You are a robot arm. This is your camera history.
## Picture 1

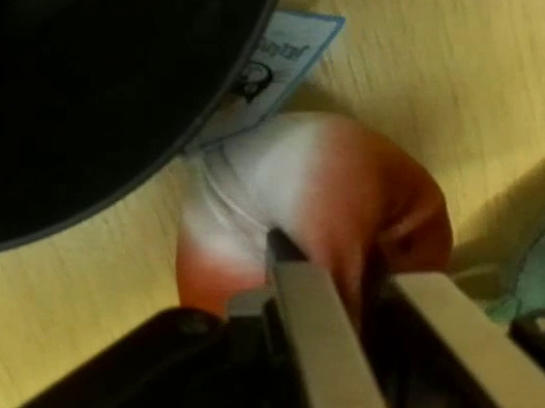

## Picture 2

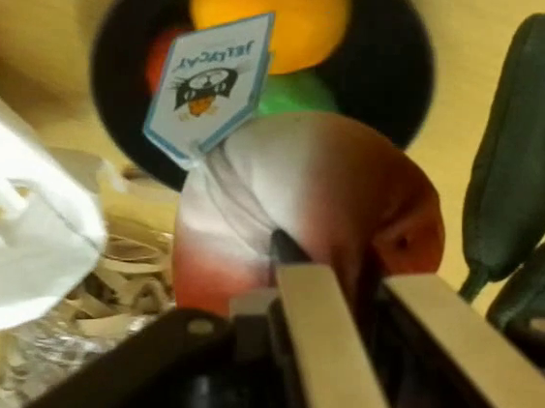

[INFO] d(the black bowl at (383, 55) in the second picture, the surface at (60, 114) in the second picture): 21.3 centimetres
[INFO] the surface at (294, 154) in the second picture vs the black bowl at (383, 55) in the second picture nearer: the surface at (294, 154) in the second picture
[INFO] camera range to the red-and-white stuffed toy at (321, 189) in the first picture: 15.7 centimetres
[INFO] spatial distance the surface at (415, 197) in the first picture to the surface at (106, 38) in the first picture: 9.1 centimetres
